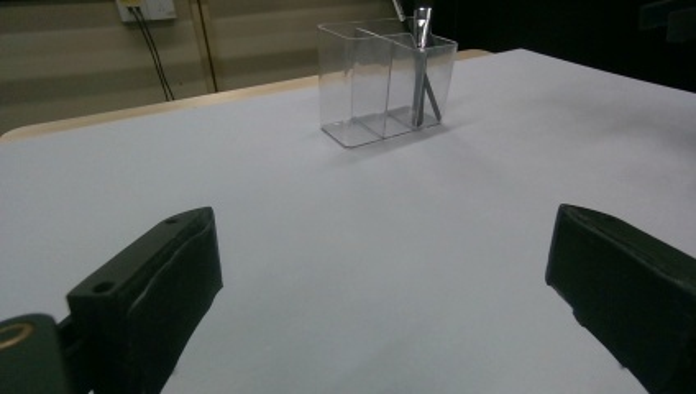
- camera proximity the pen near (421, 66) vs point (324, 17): The pen near (421, 66)
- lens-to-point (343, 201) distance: 27.7 centimetres
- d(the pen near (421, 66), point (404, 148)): 7.7 centimetres
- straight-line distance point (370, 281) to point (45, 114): 143.3 centimetres
